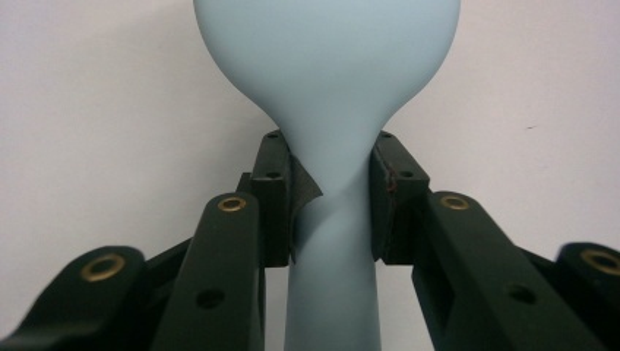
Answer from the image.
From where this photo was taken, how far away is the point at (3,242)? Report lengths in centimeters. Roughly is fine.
13 cm.

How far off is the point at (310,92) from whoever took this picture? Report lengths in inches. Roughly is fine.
3 in.

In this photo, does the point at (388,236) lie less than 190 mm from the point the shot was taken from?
Yes.

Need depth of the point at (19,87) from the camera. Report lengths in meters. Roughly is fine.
0.16 m.

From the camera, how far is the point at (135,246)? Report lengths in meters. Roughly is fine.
0.14 m.

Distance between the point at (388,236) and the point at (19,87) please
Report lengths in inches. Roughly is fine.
8 in.

